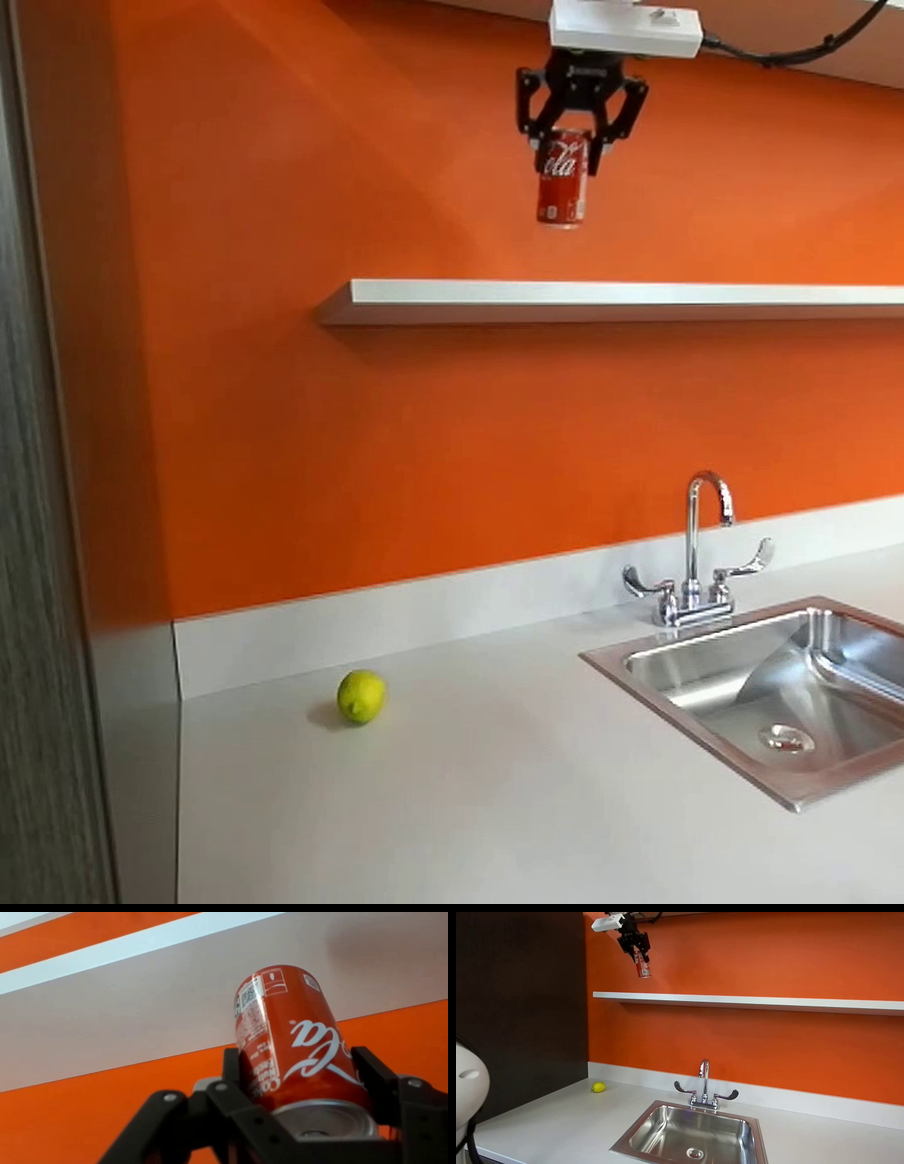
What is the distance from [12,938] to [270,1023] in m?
0.79

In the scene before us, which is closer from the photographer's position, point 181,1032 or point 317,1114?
point 317,1114

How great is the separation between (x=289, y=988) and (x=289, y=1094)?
0.07 metres

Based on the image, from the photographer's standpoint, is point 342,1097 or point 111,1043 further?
point 111,1043

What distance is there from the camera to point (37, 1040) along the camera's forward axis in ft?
1.25

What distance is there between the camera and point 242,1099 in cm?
11.5

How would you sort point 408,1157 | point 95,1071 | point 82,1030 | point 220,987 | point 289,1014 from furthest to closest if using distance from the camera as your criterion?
point 95,1071
point 82,1030
point 220,987
point 289,1014
point 408,1157

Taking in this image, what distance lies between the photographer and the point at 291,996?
16.4 cm

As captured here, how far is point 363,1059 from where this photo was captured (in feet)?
0.48

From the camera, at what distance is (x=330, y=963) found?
0.29 metres

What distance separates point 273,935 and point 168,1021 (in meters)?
0.16

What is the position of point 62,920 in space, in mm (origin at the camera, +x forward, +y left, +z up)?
(705, 343, 249)

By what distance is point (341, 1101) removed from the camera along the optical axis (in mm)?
121

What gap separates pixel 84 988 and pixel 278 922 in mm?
181

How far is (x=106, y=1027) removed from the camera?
0.37 m

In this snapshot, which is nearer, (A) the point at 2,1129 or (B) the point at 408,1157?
(B) the point at 408,1157

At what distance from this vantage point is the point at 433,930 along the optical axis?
0.864 ft

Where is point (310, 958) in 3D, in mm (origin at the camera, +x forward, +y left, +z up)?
(284, -76, 70)

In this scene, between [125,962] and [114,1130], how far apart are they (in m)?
0.25

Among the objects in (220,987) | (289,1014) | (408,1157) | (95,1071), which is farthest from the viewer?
(95,1071)

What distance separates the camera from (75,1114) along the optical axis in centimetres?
46.5

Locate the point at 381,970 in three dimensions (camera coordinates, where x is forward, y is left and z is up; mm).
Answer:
(307, -151, 65)

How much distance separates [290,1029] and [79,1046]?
327 mm
